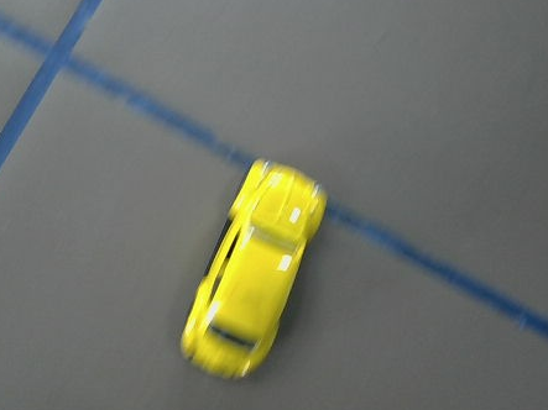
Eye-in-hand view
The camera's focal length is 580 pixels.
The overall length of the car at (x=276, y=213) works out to 11.5 centimeters.
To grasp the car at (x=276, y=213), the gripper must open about 4.4 centimeters.
